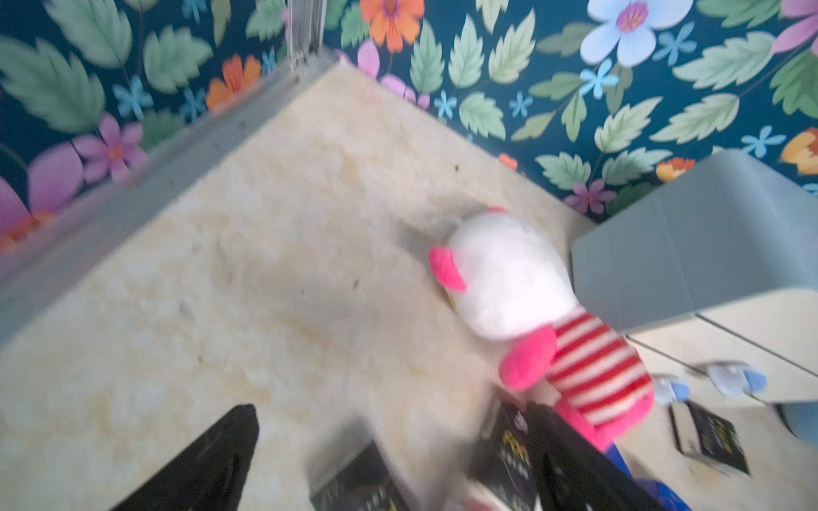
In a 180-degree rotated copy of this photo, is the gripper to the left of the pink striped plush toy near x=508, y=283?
no

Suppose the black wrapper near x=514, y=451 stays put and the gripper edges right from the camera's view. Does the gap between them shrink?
yes

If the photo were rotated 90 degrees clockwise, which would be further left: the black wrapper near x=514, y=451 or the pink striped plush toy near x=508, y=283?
the black wrapper

